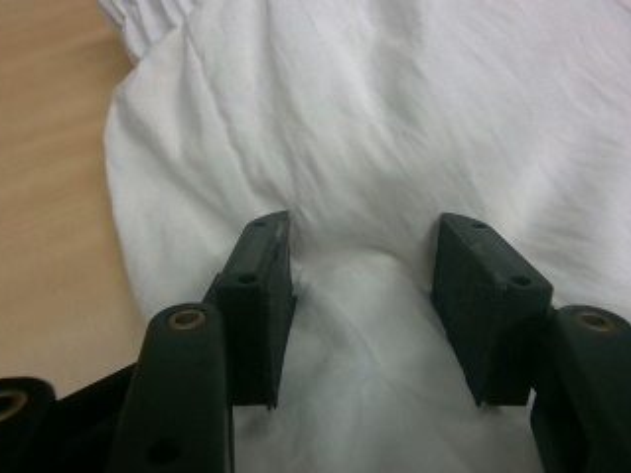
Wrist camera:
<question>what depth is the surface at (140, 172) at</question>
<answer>0.114 meters.</answer>
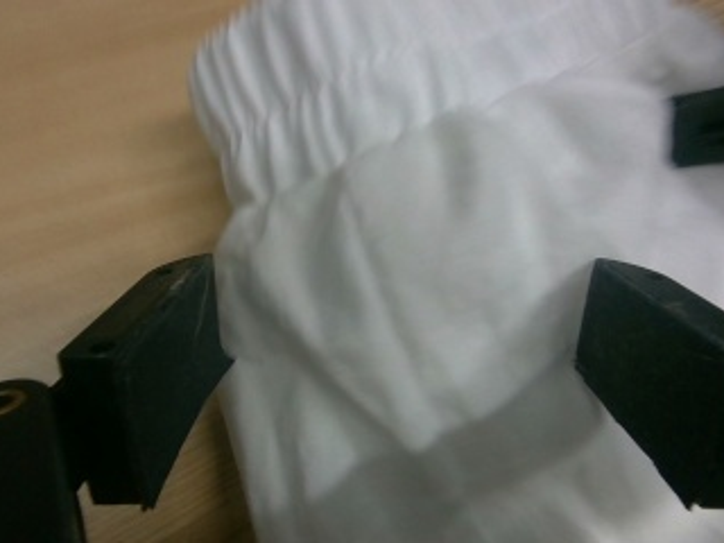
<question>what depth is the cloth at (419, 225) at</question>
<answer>0.100 meters.</answer>
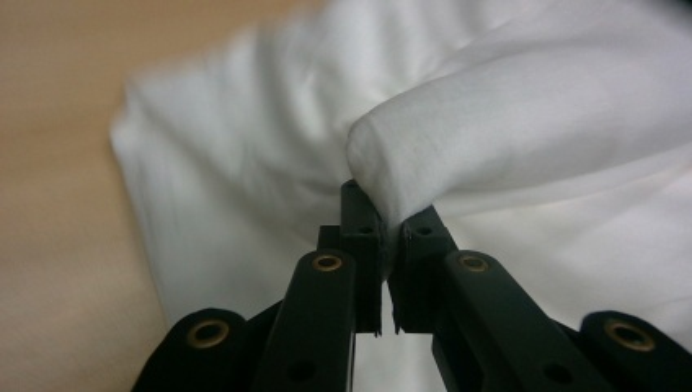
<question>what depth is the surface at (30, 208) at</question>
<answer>0.133 meters.</answer>
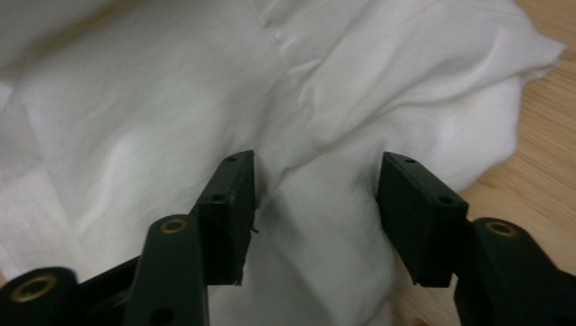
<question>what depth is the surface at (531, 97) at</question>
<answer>0.135 meters.</answer>
